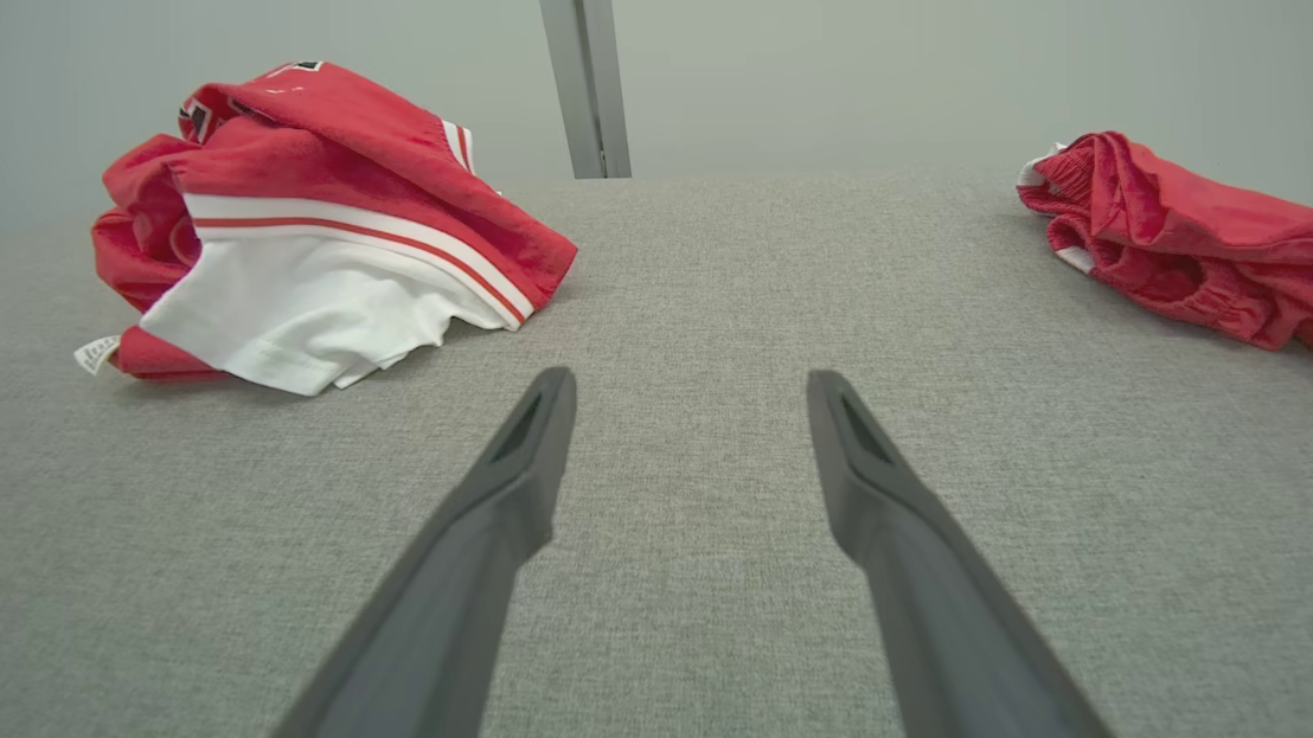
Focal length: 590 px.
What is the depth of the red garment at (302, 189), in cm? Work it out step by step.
Real size ≈ 16.2 cm
Endpoints: (105, 182), (502, 197)
Size in the image = √((502 − 105)² + (197 − 182)²) = 397 px
Distance = focal length × real size / size in the image = 590 × 16.2 / 397 = 24.1 cm
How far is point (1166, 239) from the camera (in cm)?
22.6
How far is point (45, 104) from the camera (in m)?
0.742
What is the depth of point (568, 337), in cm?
27.0
